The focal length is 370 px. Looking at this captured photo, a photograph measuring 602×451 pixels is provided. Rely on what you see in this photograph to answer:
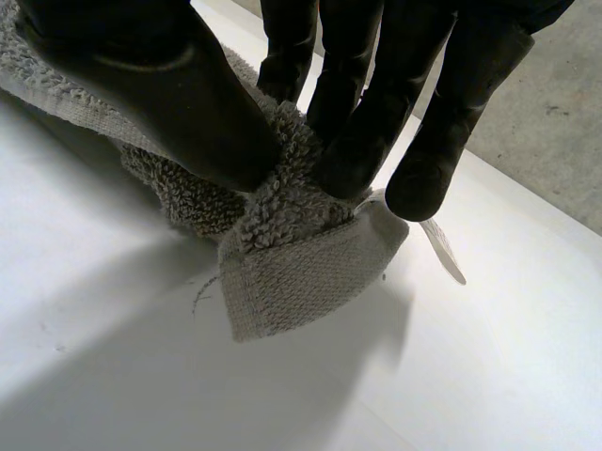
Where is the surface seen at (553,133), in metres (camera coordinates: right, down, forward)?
(0.362, -0.125, 0.519)

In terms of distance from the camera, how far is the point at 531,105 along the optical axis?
0.520 metres

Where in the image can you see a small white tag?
[442, 248]

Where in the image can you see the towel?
(293, 272)

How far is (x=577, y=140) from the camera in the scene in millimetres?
508

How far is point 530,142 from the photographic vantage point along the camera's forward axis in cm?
53.5

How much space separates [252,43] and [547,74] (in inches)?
15.81

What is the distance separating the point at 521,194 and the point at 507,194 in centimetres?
5.3

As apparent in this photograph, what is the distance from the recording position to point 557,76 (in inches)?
19.54

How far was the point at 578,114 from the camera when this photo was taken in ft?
1.634

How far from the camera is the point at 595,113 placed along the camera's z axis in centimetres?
49.0

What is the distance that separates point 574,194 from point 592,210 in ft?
0.110

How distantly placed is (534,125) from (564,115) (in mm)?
36

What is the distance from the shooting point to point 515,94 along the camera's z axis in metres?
0.525

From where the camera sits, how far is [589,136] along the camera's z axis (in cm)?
50.0

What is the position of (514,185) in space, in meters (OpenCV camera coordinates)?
(0.313, -0.053, 0.530)
